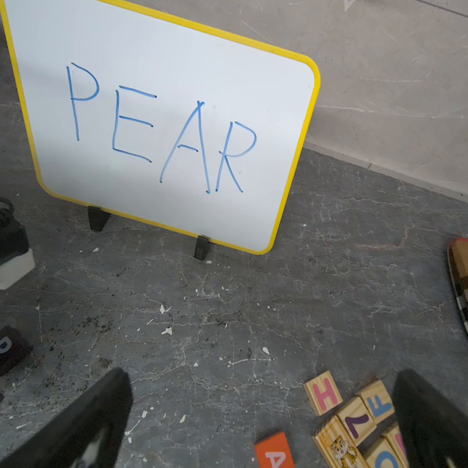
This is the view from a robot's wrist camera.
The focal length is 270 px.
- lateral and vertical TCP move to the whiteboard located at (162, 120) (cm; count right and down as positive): [-11, -5]
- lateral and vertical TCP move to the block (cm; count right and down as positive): [+1, +20]
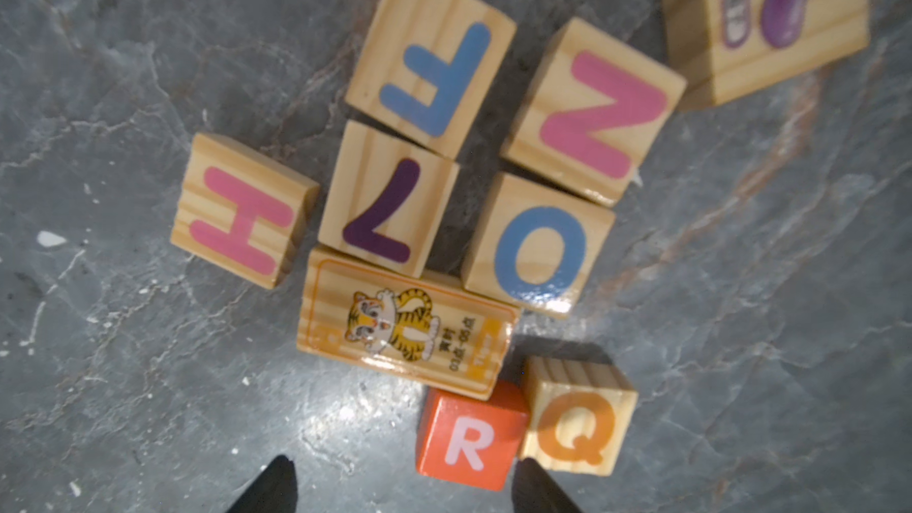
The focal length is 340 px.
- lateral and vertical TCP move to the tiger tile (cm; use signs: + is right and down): [+0, -3]
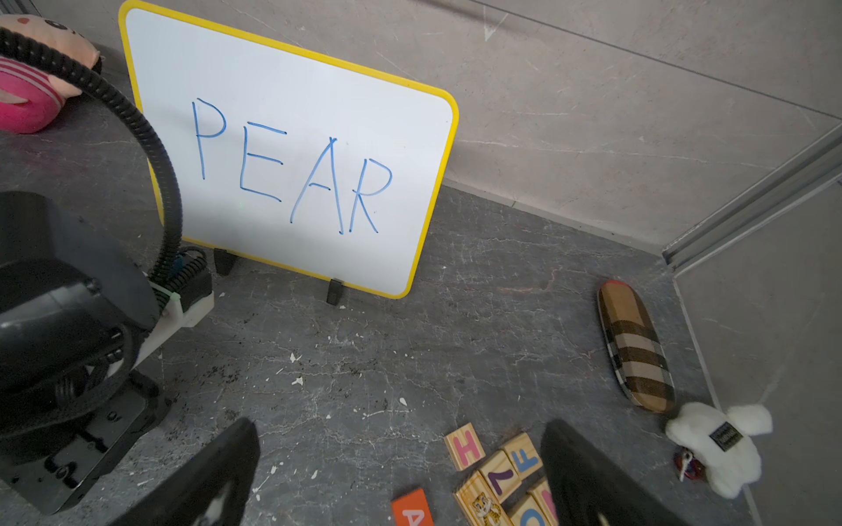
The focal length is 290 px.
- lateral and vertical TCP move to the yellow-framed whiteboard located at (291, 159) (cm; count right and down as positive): [-11, -4]
